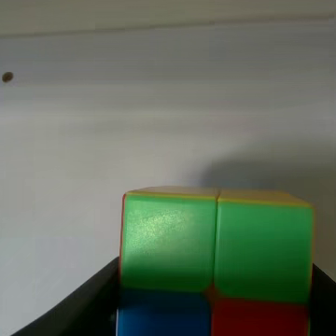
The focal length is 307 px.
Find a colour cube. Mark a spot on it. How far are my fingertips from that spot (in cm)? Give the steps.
Where the fingertips would meet: pixel (214, 264), depth ≈ 9.9 cm
Colour cube: pixel (215, 247), depth ≈ 8.0 cm
Ahead = object depth - fingertip depth = 8.0 - 9.9 = -1.9 cm
Right of the fingertips ≈ 0.0 cm
Down from the fingertips ≈ -1.0 cm
Straight-line distance = sqrt(ahead^2 + right^2 + down^2) = sqrt((-1.9)^2 + 0.0^2 + (-1.0)^2) = 2.1 cm
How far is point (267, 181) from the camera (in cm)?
16.0
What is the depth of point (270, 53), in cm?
18.3
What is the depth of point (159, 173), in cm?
16.9
